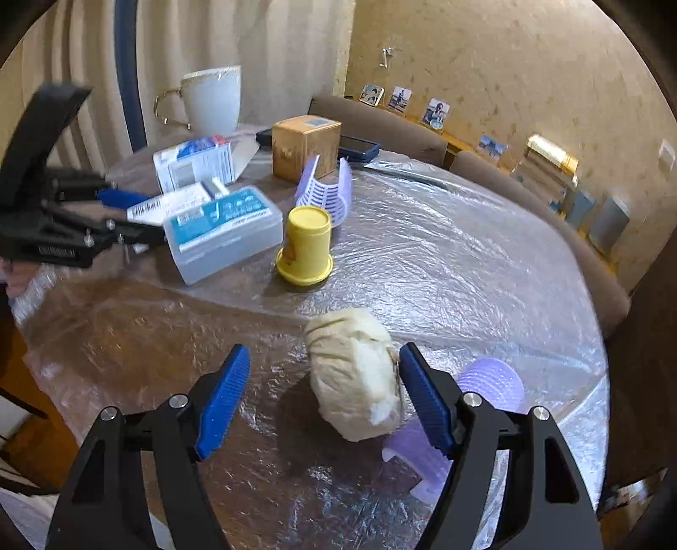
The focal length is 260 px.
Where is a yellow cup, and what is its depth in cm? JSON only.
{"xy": [304, 262], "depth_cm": 15.2}
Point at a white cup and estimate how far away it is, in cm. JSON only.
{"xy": [210, 92], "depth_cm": 25.2}
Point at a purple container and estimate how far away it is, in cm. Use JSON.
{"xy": [487, 377], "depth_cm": 9.8}
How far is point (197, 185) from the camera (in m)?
0.206
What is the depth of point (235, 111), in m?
0.305
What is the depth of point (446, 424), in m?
0.065
